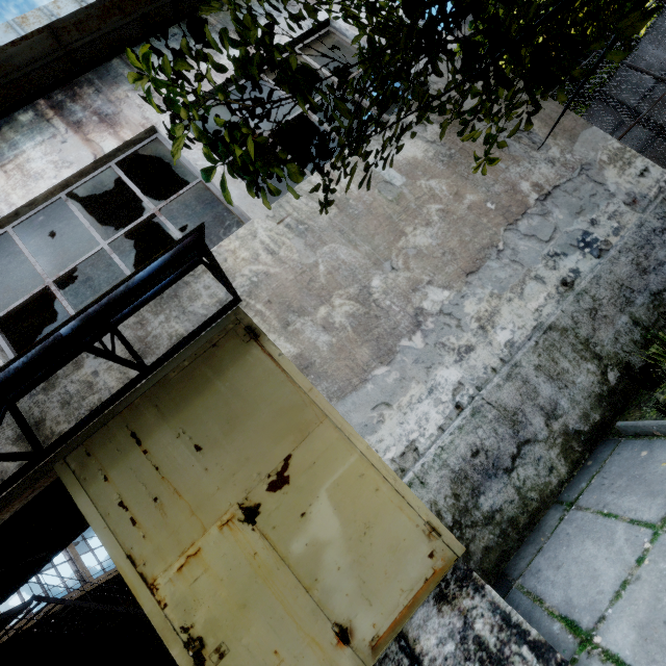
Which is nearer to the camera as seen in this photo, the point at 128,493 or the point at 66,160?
the point at 128,493

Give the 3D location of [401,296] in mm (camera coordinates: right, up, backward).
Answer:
(947, 514, -4629)

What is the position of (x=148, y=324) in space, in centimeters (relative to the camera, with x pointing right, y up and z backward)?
(-250, 12, -450)

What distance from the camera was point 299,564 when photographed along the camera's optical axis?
11.8 feet

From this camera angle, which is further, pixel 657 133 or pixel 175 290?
pixel 657 133

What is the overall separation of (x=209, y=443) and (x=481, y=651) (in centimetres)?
322

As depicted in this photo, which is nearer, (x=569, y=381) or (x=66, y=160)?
(x=569, y=381)

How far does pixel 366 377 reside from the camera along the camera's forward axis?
14.0ft

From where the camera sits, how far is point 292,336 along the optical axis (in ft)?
14.6

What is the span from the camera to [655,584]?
230 centimetres

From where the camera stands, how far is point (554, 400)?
4.17m

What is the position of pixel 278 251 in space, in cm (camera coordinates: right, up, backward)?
(-80, 119, -486)

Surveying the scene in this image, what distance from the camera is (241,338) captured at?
4402 mm

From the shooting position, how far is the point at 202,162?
5.38 meters

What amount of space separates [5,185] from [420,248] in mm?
6538

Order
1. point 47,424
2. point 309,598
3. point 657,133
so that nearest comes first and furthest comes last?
point 309,598, point 47,424, point 657,133

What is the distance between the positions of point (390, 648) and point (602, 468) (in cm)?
290

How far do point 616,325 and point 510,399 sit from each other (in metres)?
1.88

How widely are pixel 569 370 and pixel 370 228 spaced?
3294 mm

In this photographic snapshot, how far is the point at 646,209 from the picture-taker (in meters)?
5.08

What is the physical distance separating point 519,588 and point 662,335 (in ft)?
11.2

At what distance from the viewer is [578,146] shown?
5484mm

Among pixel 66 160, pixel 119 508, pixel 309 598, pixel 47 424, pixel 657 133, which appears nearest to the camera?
pixel 309 598
